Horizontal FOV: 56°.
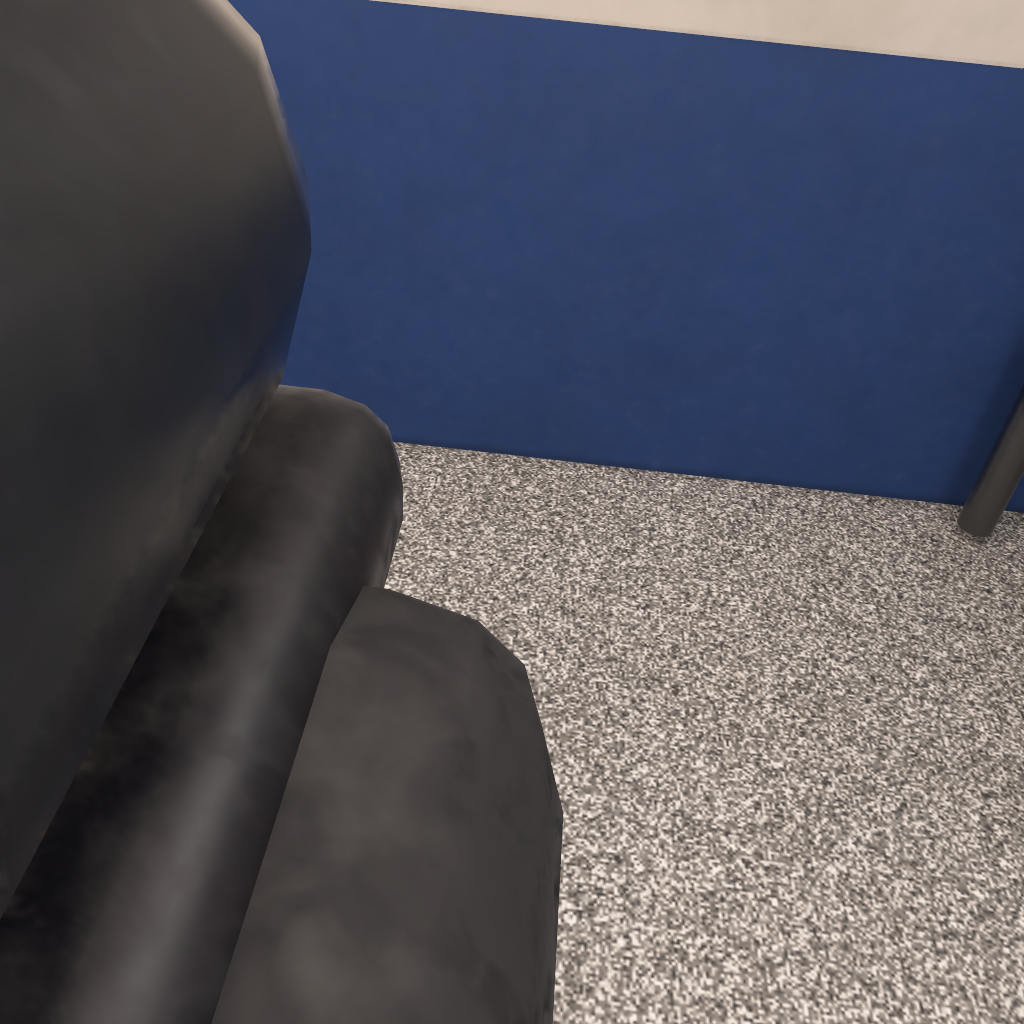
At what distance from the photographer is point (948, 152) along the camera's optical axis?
2.685m

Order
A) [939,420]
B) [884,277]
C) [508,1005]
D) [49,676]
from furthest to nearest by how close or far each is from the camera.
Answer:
[939,420] → [884,277] → [508,1005] → [49,676]

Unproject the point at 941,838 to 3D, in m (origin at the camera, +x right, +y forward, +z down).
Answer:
(1.070, 2.371, 0.813)

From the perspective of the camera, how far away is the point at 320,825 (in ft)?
1.387

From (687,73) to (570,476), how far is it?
1.364 m

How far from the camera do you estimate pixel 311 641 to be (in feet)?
1.615

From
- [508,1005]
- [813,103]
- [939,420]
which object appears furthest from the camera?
[939,420]

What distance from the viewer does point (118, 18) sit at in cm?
34.6

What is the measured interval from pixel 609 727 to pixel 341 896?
2220mm

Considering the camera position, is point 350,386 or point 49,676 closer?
point 49,676

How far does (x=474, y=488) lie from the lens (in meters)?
3.311

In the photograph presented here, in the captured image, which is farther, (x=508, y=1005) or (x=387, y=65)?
(x=387, y=65)

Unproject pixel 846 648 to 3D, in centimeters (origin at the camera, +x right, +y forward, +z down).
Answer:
(100.2, 285.2, 40.9)

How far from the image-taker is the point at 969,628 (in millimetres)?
2959

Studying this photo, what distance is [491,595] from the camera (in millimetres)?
2911

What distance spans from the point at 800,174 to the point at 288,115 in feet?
4.917

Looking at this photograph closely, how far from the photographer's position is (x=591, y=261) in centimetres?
298.1

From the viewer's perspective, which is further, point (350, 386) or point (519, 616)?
point (350, 386)

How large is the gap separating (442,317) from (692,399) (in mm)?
895

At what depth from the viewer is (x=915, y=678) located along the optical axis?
278.0 centimetres

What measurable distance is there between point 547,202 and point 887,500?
1.637 meters

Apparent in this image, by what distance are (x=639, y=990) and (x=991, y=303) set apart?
2262 millimetres

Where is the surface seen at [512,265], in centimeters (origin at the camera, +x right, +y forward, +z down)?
(0.2, 301.2, -78.0)
